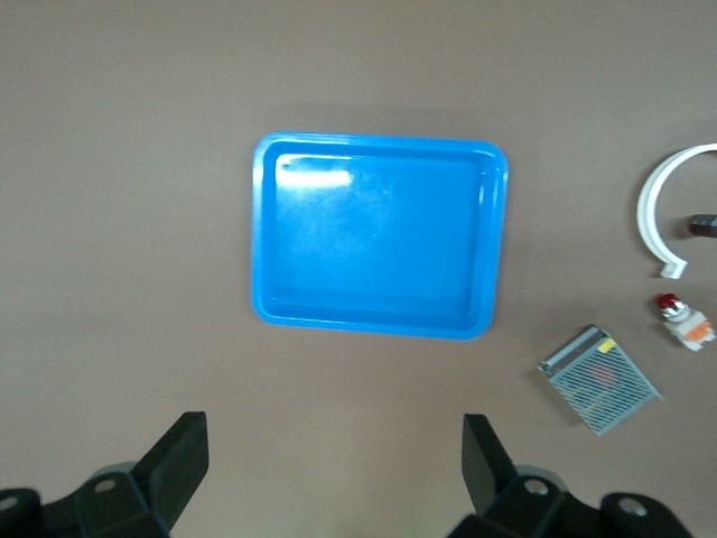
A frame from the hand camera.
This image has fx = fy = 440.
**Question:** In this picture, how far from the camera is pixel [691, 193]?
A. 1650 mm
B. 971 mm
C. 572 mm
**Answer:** C

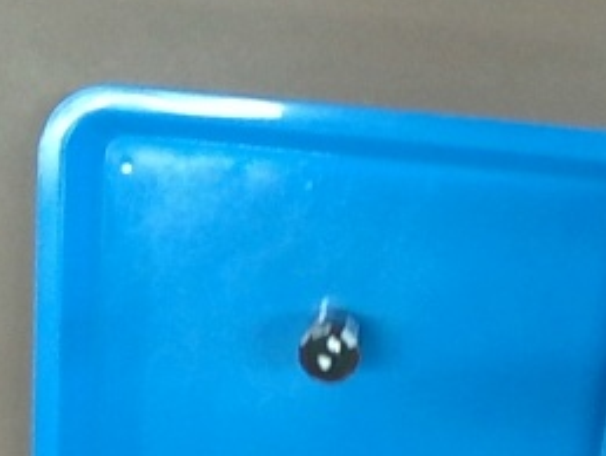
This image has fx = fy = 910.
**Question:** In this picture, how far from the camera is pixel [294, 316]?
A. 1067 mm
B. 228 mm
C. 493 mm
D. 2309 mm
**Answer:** C

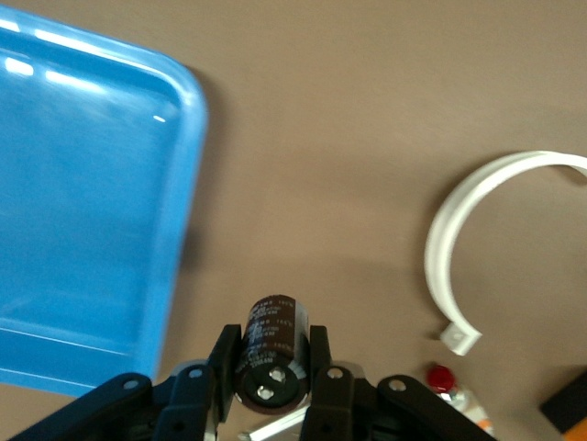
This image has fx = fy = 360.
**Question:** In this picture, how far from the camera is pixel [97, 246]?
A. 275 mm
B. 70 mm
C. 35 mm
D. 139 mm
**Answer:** A

